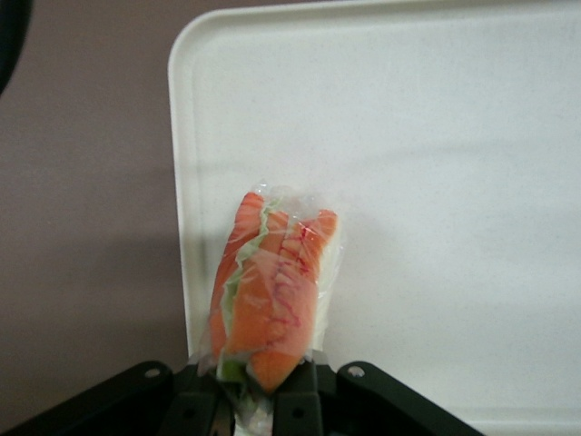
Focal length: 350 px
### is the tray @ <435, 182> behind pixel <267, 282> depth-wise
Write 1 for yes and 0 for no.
1

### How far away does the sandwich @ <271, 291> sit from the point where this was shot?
13.1 centimeters

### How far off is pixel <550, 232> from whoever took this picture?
21.0 centimeters

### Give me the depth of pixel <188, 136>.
21.8 centimeters

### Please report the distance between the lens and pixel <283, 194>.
21.7 centimeters

